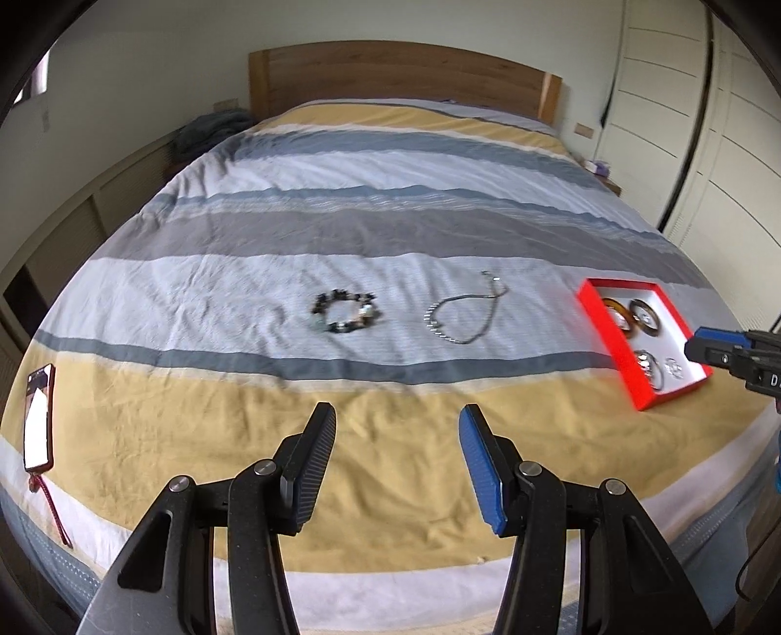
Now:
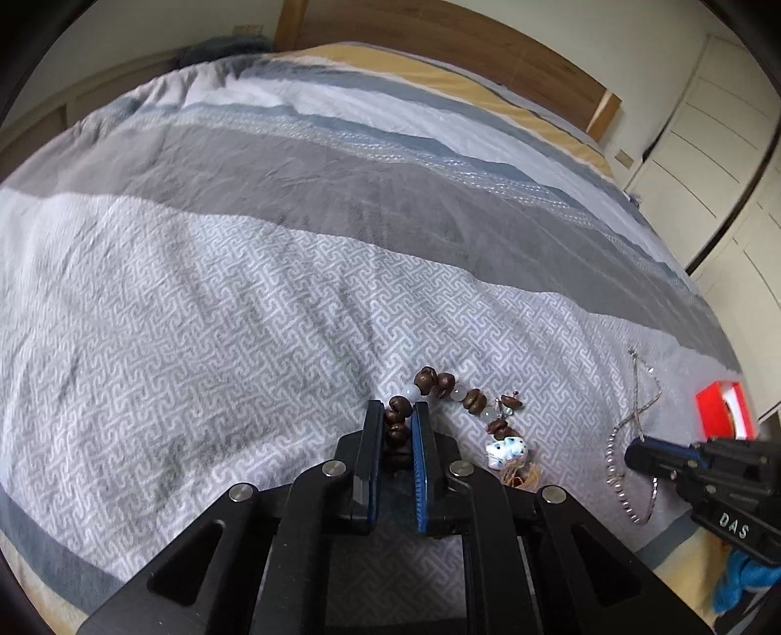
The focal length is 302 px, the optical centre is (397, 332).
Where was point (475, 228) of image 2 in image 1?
[371, 235]
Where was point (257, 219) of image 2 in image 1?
[270, 254]
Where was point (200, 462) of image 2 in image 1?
[258, 318]
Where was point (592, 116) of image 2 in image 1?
[539, 101]
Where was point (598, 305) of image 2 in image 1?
[449, 253]
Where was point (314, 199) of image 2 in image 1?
[293, 242]
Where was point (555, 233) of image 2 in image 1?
[434, 221]
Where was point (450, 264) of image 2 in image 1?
[351, 254]
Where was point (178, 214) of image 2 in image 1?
[237, 258]
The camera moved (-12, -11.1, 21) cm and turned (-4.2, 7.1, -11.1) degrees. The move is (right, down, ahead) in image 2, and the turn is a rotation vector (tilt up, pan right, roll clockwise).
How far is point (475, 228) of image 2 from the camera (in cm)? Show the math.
Same point in image 1: (371, 235)
Lens distortion: too large to triangulate
Estimated depth ≈ 21.8 cm
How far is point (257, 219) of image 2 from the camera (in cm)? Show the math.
Same point in image 1: (270, 254)
Lens distortion: too large to triangulate
Estimated depth ≈ 14.8 cm
